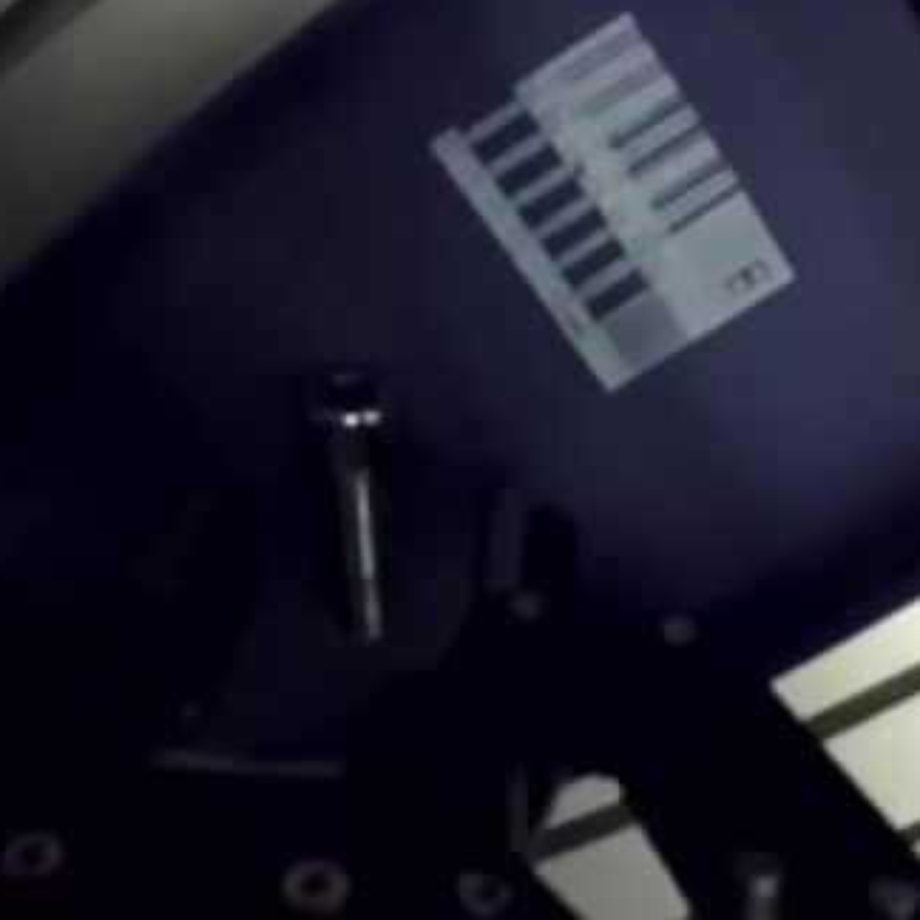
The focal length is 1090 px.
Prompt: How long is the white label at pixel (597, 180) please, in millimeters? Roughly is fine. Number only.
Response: 50

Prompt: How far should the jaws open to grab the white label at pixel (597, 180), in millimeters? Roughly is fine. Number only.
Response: 35

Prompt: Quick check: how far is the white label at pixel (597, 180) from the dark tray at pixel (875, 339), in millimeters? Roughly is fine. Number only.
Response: 54

